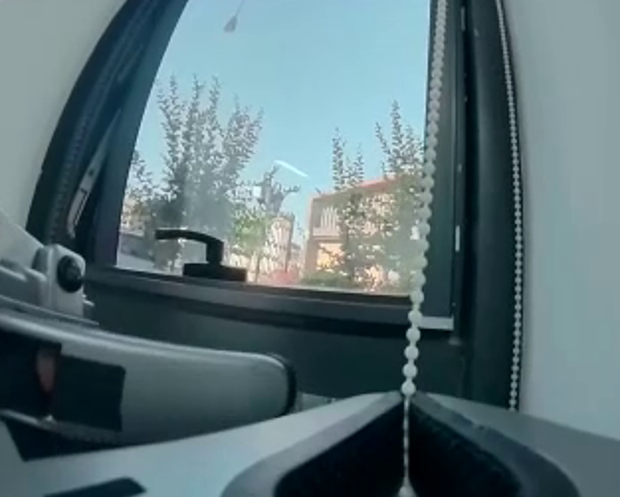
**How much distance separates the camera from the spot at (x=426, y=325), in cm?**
~22.7 cm.

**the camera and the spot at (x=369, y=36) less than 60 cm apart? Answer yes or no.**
Yes.

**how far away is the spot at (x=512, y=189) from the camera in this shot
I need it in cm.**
~18.6 cm.

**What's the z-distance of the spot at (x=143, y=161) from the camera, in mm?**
~593 mm.

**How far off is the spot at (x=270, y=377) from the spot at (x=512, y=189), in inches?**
~8.1 in.

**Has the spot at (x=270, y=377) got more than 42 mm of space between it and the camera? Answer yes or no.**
Yes.

